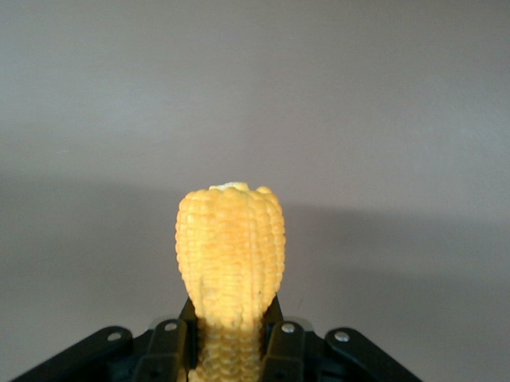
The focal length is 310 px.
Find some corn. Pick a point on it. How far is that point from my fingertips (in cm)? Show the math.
Where the fingertips would meet: pixel (236, 304), depth ≈ 16.4 cm
Corn: pixel (229, 227), depth ≈ 12.9 cm
Forward = object depth - fingertip depth = 12.9 - 16.4 = -3.5 cm
Right of the fingertips ≈ -0.1 cm
Down from the fingertips ≈ -4.5 cm
Straight-line distance = √(forward² + right² + down²) = √((-3.5)² + (-0.1)² + (-4.5)²) = 5.7 cm
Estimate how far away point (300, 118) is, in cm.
28.3
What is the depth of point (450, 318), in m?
0.294
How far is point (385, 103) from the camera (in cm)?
27.6
